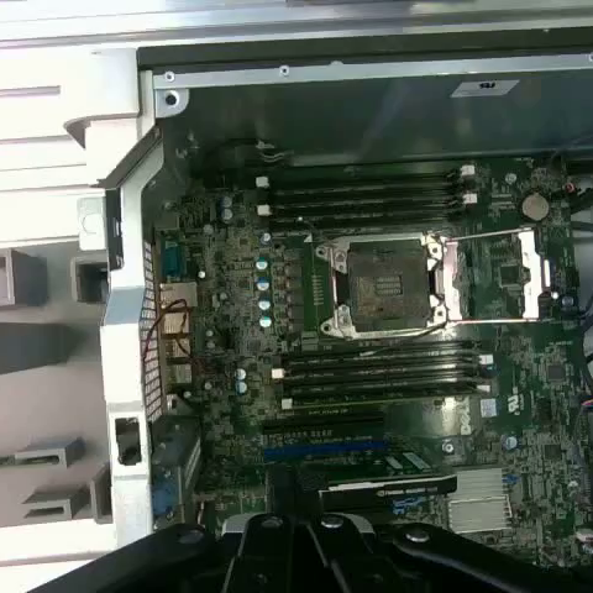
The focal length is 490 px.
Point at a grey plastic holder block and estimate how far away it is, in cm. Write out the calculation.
Position in the image: (68, 450)
Opposite edges: (16, 452), (83, 452)
Size in the image = 83 - 16 = 67 px
Real size: about 4.5 cm
Depth = focal length * real size / size in the image = 490 * 4.5 / 67 = 32.9 cm
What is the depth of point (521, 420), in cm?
36.0
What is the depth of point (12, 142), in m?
0.378
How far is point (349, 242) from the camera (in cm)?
36.0
